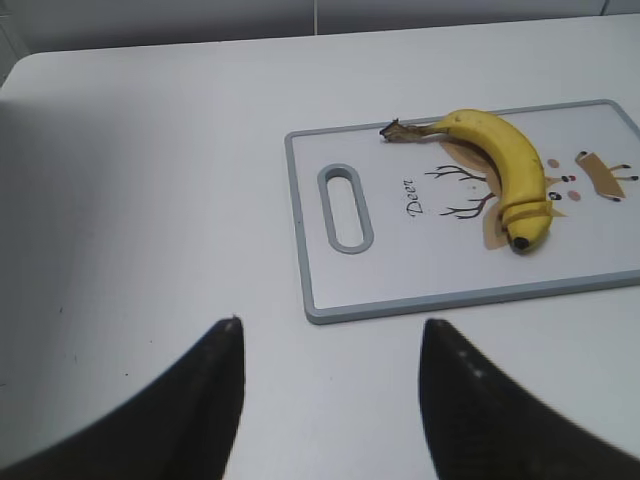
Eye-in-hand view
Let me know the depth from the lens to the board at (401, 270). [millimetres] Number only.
409
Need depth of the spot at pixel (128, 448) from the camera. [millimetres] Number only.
67
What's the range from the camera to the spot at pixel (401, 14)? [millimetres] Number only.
708
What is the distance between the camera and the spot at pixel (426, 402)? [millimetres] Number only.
112
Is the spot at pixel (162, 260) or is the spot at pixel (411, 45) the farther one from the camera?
spot at pixel (411, 45)
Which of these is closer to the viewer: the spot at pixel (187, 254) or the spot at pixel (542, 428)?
spot at pixel (542, 428)
